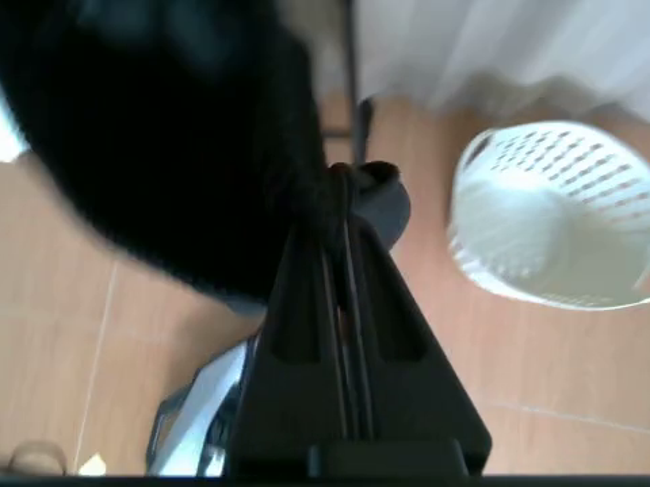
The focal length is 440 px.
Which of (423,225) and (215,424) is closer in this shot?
(215,424)

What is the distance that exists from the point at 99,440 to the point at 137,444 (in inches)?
4.72

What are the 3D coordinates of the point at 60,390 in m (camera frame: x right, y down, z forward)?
(-0.797, 0.444, 1.283)

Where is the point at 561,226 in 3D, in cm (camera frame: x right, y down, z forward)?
(62.4, -4.5, 120.3)

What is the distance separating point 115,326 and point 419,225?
94.1cm

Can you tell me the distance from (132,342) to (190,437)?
44.5cm

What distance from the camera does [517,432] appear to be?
1.168 meters

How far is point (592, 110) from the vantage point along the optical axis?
4.104 feet

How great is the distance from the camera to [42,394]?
4.216ft

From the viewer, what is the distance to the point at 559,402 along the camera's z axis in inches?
46.06

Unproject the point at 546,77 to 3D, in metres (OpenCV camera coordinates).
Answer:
(0.531, -0.399, 1.087)

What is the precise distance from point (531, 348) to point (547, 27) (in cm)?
77.1

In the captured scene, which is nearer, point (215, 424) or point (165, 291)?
point (215, 424)

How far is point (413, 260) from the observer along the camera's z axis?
4.088 feet

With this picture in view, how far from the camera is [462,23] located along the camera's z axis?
88.0 cm

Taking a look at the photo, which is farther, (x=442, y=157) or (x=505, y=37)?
(x=442, y=157)

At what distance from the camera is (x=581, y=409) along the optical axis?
45.82 inches

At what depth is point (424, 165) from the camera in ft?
4.203

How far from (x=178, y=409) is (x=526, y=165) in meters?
1.033

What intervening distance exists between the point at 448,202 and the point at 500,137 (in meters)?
0.349

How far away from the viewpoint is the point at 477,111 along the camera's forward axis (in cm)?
129.0
